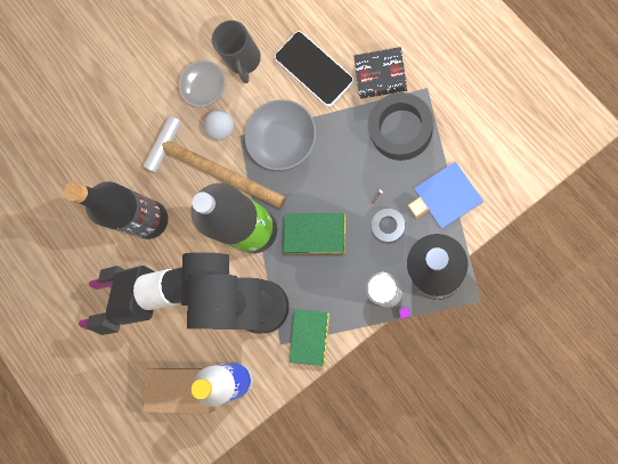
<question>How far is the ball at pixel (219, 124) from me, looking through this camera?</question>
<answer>Roughly 1.34 m</answer>
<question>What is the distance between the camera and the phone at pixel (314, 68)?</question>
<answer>Roughly 1.37 m</answer>
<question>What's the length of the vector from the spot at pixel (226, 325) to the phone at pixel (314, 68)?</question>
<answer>Roughly 0.55 m</answer>
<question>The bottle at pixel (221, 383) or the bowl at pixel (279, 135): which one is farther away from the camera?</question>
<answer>The bowl</answer>
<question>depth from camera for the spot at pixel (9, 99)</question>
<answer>Roughly 1.49 m</answer>
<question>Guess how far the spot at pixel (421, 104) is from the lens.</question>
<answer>Roughly 1.29 m</answer>
